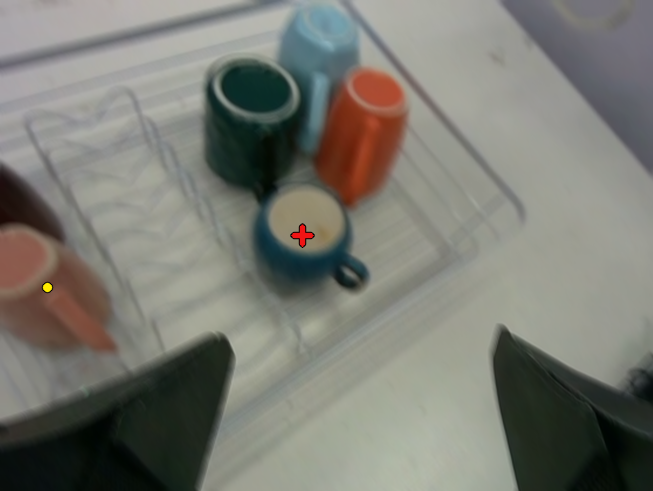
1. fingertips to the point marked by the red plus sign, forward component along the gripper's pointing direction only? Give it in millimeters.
Something like 191mm.
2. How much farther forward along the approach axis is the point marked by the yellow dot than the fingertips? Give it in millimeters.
Something like 104mm.
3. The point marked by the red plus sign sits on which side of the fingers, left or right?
Confirmed: left.
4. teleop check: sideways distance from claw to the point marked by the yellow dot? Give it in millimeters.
196mm left, more or less.
